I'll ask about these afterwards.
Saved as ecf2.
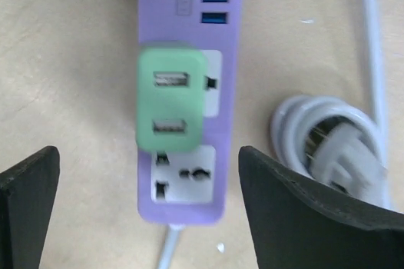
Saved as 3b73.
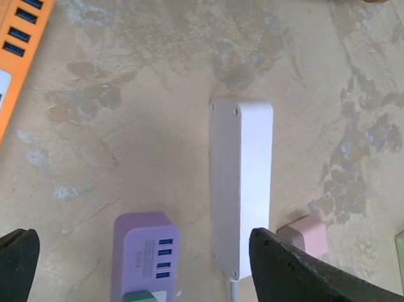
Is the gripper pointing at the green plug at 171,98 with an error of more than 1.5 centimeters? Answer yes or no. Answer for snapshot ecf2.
yes

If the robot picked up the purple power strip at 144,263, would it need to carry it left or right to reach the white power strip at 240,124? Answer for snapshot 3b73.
right

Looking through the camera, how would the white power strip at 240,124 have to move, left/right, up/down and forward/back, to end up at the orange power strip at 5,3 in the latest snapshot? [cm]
left 15.4 centimeters, up 6.4 centimeters, back 6.4 centimeters

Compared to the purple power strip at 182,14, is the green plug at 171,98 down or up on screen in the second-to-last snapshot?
down

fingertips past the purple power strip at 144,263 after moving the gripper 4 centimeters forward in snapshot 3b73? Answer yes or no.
no

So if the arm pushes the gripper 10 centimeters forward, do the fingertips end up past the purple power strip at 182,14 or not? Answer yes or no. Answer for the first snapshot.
yes

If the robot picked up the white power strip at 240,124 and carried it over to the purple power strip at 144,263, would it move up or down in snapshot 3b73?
down

